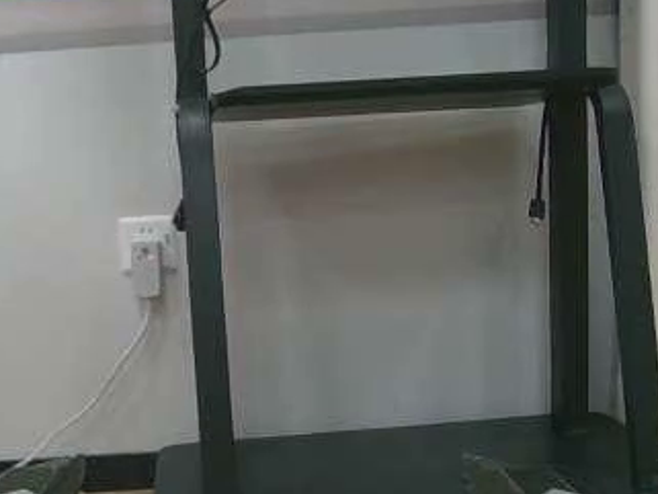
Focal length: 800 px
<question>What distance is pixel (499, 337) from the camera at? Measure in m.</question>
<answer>1.31 metres</answer>
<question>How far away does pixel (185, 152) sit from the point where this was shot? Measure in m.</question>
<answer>0.95 metres</answer>
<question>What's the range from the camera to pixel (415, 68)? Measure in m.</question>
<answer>1.25 metres</answer>
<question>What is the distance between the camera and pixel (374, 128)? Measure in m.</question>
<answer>1.25 metres</answer>
